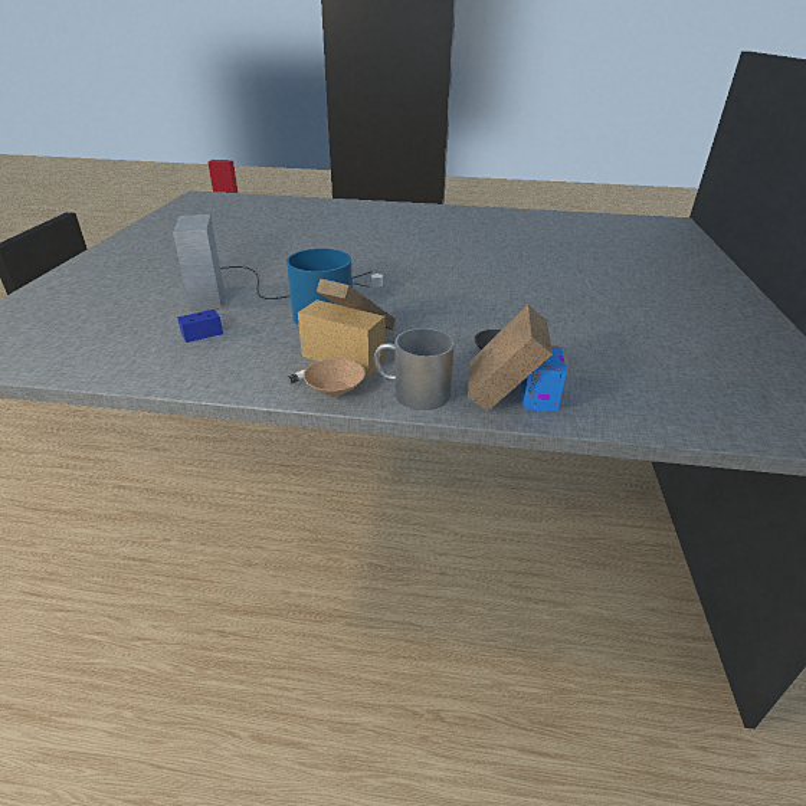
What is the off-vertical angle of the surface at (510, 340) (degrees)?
36
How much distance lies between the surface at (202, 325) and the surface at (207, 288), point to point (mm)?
126
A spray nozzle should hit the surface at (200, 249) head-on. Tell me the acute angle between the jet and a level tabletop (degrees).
1
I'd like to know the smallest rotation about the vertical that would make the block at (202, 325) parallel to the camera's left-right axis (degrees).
31
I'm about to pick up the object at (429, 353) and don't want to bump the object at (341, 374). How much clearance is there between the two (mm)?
18
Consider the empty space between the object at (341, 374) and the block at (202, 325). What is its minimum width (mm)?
245
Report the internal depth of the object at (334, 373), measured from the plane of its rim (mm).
28
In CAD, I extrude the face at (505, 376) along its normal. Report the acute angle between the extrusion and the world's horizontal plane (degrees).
0
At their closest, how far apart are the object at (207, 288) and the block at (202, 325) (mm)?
77
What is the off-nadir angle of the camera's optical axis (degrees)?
55
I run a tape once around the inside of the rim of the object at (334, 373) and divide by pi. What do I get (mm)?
94
